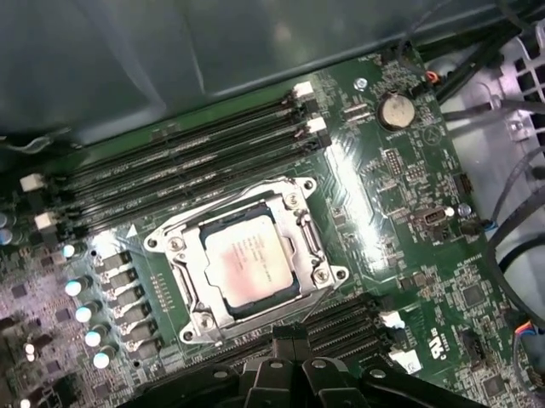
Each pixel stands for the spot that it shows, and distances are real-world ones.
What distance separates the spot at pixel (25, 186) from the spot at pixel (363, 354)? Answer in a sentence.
As the crow flies, the spot at pixel (25, 186) to the spot at pixel (363, 354) is 200 mm.
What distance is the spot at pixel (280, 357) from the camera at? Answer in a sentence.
Relative to the camera, the spot at pixel (280, 357) sits at a depth of 122 mm.
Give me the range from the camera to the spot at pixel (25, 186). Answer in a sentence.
Looking through the camera, the spot at pixel (25, 186) is about 165 mm away.
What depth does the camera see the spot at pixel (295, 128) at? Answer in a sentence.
The spot at pixel (295, 128) has a depth from the camera of 193 mm.
